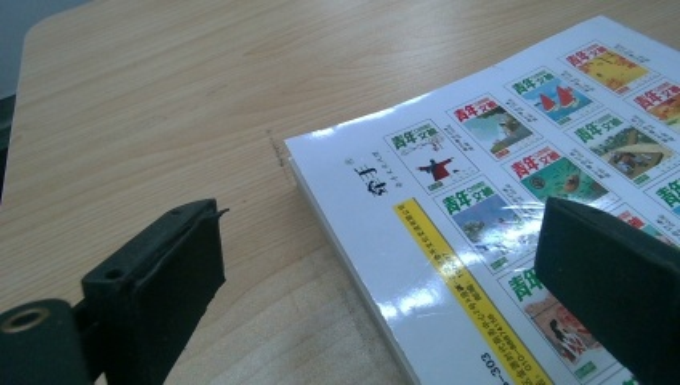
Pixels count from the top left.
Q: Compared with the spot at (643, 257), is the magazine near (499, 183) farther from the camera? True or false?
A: true
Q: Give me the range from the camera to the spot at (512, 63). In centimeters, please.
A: Around 17.2 cm.
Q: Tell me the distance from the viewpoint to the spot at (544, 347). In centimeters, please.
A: Approximately 10.2 cm.
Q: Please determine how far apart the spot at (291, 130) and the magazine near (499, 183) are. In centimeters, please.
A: Looks like 11.1 cm.
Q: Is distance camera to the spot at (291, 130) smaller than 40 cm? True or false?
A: true
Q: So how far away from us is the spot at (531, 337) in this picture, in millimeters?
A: I'd say 104 mm.
